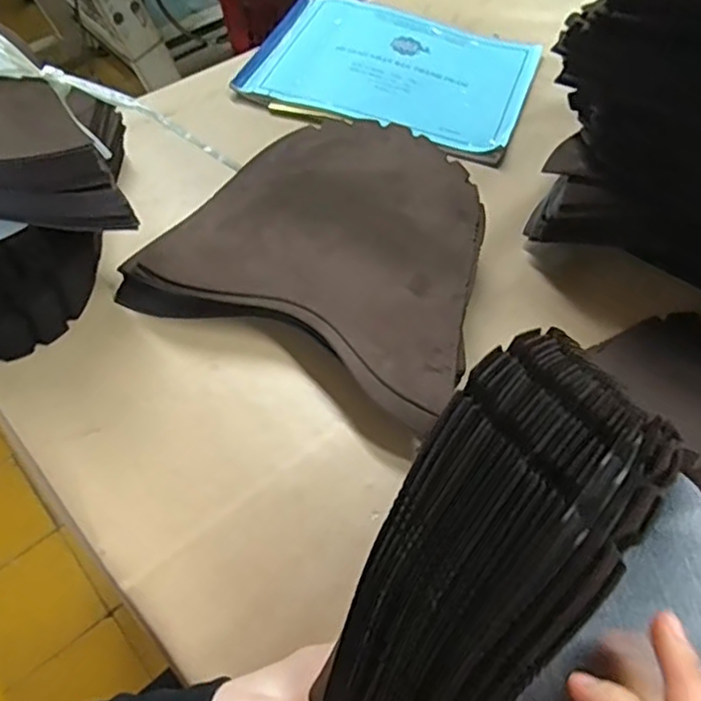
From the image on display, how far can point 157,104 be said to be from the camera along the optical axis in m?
0.690

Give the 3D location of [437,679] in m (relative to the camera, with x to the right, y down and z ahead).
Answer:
(0.035, 0.134, 0.258)

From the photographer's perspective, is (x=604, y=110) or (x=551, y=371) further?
(x=604, y=110)

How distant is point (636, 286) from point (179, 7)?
79.85 inches

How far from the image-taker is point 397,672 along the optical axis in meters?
0.272

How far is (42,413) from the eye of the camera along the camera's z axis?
18.39 inches

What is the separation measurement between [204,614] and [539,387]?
0.252 meters

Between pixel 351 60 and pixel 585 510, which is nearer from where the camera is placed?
pixel 585 510

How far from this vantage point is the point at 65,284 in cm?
50.2

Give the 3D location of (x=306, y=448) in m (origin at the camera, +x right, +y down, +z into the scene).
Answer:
(-0.031, 0.071, 0.459)

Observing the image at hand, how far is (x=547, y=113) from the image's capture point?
673 millimetres

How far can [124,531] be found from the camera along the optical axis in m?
0.423

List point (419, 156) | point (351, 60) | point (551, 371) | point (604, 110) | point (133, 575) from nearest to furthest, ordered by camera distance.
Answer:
point (551, 371) → point (133, 575) → point (604, 110) → point (419, 156) → point (351, 60)

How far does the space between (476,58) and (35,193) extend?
0.502m

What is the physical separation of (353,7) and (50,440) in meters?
0.588

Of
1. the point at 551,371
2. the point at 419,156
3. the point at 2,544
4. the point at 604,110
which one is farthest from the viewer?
the point at 2,544

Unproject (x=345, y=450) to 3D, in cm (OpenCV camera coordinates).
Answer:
(-0.4, 7.1, 45.7)

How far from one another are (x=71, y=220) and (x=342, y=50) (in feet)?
1.254

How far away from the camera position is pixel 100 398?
0.478m

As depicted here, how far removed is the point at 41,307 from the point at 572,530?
41.1 centimetres

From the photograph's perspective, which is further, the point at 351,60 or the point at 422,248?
the point at 351,60

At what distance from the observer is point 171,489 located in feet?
1.442

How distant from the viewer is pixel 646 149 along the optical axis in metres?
0.469
